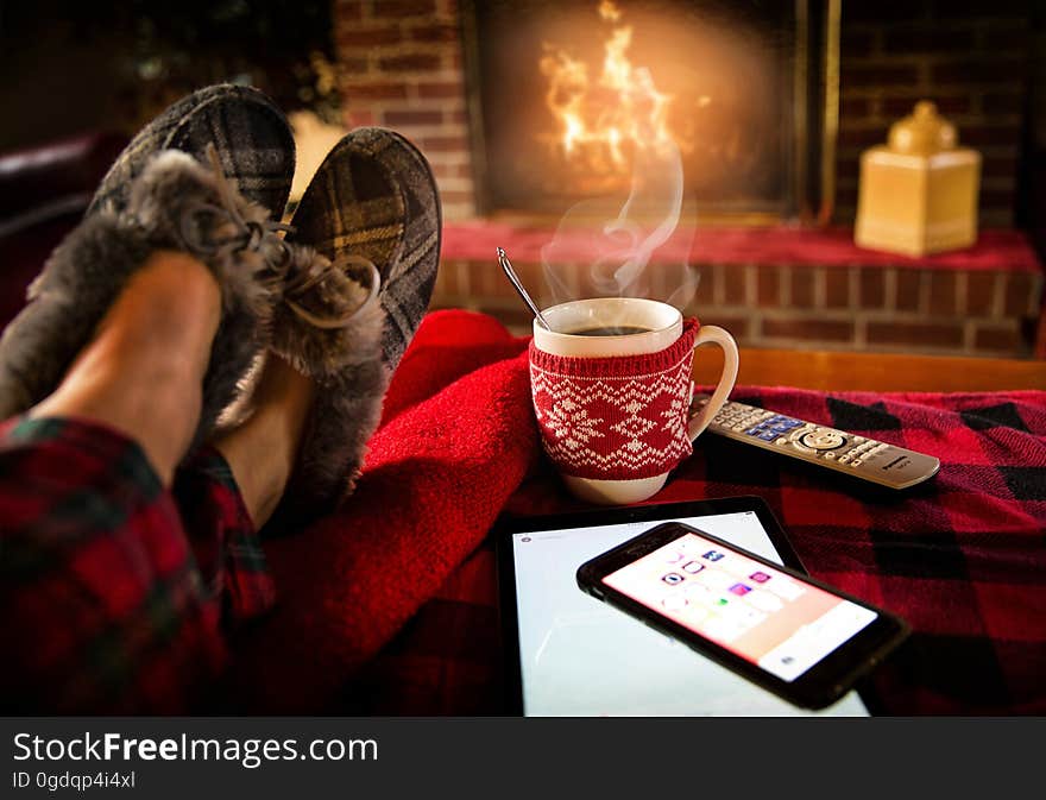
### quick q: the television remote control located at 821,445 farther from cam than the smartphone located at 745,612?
yes

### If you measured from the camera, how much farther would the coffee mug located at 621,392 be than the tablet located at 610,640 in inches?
about 3.8 inches

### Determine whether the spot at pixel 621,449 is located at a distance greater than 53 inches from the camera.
no

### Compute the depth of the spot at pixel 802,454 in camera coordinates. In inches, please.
about 30.3 inches

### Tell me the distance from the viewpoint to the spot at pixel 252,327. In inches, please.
about 25.4 inches

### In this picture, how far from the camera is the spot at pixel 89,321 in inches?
about 23.5 inches

